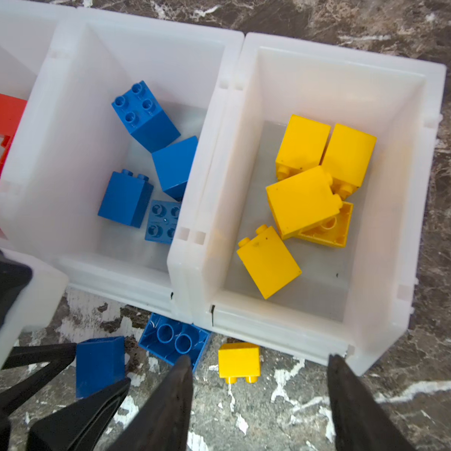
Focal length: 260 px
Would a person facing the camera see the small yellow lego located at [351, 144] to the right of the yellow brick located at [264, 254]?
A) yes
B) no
B) no
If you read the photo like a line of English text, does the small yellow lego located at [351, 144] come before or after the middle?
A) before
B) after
B) after
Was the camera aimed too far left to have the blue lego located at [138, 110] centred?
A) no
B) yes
A) no
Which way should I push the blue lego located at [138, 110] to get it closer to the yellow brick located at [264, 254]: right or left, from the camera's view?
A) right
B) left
A) right
